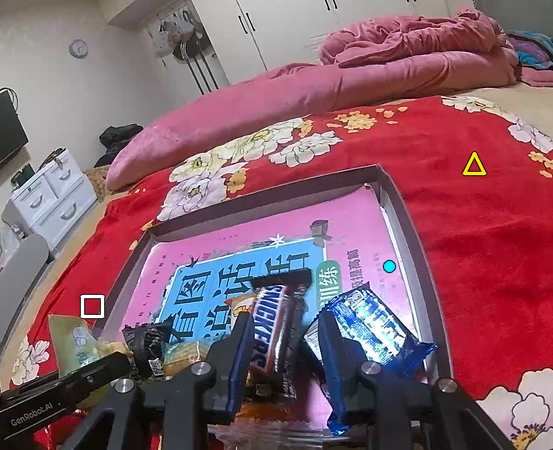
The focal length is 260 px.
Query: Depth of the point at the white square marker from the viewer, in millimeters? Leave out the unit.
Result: 286
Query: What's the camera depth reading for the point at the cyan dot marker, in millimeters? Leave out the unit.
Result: 179
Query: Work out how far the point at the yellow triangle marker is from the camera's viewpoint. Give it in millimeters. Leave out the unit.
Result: 215
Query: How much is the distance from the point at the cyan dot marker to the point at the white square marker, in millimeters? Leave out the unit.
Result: 374
